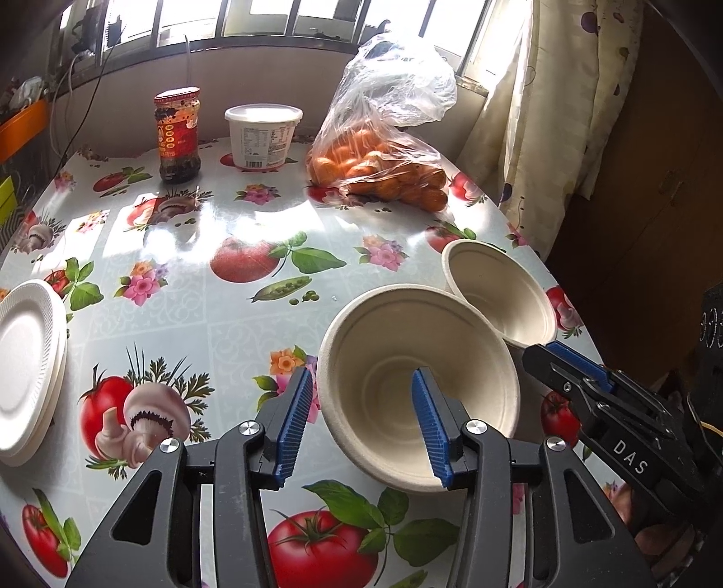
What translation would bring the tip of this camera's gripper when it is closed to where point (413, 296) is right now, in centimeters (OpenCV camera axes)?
(3.5, -3.9, 4.9)

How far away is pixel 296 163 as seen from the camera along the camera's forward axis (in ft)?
1.328

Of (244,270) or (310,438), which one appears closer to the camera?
(310,438)

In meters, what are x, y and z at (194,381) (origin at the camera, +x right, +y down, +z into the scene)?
(-0.116, 0.055, 0.165)

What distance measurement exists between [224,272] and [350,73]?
302mm

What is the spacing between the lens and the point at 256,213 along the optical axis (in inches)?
11.60

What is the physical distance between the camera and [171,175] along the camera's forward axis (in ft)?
0.965

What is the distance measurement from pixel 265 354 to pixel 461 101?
2.396ft

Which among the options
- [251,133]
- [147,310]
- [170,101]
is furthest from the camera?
[251,133]

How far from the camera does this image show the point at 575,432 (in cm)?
20.0

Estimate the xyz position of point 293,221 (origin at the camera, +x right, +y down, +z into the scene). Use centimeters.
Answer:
(-7.4, -9.3, 29.8)

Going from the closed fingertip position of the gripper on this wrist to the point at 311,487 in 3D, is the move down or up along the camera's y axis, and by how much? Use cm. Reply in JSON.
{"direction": "down", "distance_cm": 7.8}

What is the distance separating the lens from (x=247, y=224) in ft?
0.914

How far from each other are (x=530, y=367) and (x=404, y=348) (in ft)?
0.277

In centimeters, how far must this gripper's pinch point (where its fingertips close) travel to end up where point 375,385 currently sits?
3.8

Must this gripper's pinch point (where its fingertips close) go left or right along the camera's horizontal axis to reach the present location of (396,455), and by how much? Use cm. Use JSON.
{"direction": "right", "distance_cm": 2.1}

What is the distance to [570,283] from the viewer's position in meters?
0.773

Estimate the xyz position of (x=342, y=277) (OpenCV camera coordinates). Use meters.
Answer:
(-0.016, -0.025, 0.260)

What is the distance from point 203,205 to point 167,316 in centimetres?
16.6

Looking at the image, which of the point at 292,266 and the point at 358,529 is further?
the point at 292,266

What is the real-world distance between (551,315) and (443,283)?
120 millimetres

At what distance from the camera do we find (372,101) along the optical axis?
294mm

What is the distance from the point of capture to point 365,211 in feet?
1.132

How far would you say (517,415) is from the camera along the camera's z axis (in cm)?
14.8

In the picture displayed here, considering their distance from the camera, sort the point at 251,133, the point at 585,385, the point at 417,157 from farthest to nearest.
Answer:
1. the point at 417,157
2. the point at 251,133
3. the point at 585,385

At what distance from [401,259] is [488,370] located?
159mm

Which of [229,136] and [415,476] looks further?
[229,136]
